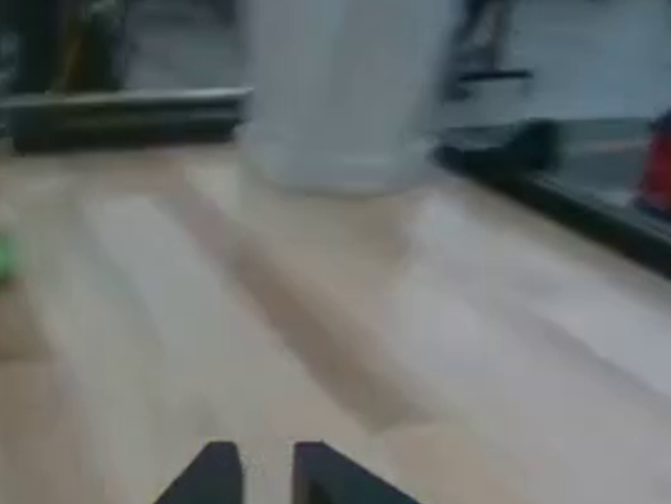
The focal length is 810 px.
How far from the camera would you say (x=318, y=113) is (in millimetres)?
517

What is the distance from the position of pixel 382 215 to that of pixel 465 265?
0.253 feet

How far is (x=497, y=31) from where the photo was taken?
208.54 inches

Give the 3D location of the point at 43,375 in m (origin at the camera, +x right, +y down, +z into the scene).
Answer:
(-0.115, 0.048, 0.301)

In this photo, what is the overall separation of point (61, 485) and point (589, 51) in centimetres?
564.3

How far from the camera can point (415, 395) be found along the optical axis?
0.32 metres

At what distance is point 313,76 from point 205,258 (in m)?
0.15

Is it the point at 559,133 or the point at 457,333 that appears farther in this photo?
the point at 559,133

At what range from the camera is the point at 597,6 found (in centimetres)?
589.8

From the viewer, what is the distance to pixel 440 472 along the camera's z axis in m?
0.28

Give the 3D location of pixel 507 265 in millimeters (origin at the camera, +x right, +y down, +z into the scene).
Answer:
(89, 9, 457)

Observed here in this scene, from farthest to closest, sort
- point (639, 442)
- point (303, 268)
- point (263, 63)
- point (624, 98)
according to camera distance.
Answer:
point (624, 98) > point (263, 63) > point (303, 268) > point (639, 442)

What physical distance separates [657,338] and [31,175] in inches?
14.87

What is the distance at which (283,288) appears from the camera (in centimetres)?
40.0

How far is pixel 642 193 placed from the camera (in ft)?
10.50

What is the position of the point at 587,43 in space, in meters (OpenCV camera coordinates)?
(1.544, -1.296, 5.609)

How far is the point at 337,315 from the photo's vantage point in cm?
38.0

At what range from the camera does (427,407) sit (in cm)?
31.4

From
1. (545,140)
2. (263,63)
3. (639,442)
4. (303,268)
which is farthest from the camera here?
(545,140)

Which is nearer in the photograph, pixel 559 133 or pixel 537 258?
pixel 537 258

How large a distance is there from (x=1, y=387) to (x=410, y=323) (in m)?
0.18

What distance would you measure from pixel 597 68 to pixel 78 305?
5187 mm

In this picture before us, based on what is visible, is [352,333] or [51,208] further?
[51,208]
